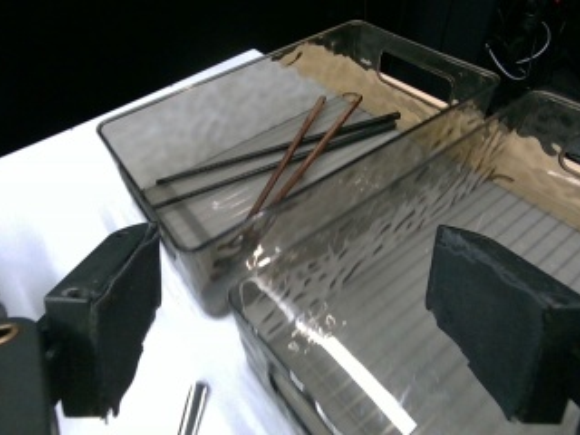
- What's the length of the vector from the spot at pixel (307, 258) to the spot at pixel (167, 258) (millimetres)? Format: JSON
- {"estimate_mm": 127}
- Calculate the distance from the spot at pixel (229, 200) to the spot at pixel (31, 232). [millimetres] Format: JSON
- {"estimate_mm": 170}
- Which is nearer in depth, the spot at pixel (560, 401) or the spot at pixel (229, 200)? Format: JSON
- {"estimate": "spot at pixel (560, 401)"}
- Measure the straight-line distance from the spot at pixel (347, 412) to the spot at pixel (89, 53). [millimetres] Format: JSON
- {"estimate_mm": 650}
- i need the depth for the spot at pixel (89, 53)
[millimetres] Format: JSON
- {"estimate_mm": 611}
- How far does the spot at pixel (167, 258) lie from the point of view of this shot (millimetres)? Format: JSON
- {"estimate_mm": 291}
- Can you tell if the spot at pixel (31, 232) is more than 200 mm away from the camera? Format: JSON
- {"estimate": true}
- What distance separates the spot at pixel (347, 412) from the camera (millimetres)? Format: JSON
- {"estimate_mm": 216}
